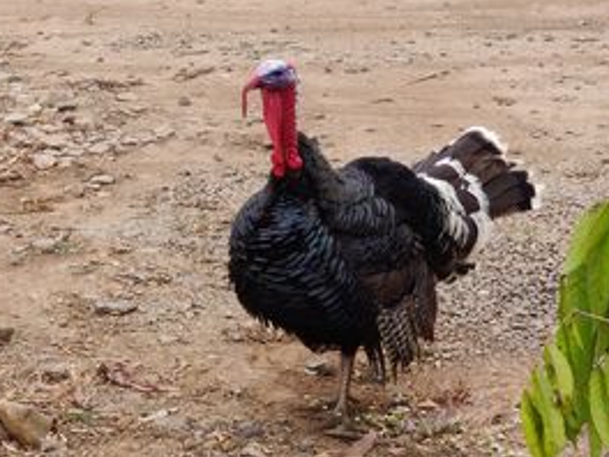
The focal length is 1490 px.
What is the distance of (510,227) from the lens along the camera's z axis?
7.78 m

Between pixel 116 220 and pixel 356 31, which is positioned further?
pixel 356 31

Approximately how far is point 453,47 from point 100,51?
267 cm

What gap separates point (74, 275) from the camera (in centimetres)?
726

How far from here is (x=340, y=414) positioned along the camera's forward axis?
5.98 meters

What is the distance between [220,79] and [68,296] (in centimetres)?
376

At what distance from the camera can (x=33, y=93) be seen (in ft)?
33.2

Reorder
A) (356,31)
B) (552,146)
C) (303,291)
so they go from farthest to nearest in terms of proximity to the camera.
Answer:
(356,31) > (552,146) > (303,291)

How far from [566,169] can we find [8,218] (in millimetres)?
3201

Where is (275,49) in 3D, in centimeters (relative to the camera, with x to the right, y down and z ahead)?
(-22, -136, 1131)

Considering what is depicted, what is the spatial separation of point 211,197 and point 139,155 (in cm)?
87

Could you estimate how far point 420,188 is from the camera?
614 cm

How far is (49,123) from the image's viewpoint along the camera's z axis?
9.51 meters

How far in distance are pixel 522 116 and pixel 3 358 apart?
4429 millimetres

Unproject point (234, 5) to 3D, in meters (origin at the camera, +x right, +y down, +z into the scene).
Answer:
(-0.60, -1.89, 12.61)

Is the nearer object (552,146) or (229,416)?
(229,416)

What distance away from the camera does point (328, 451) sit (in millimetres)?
5791

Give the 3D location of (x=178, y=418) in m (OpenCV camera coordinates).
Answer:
(-0.50, 0.76, 5.98)

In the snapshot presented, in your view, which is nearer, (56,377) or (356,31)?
(56,377)

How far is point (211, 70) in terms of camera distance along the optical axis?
35.1 feet

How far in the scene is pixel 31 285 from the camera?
717 centimetres

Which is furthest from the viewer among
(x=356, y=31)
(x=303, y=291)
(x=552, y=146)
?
(x=356, y=31)

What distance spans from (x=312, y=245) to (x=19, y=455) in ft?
4.46
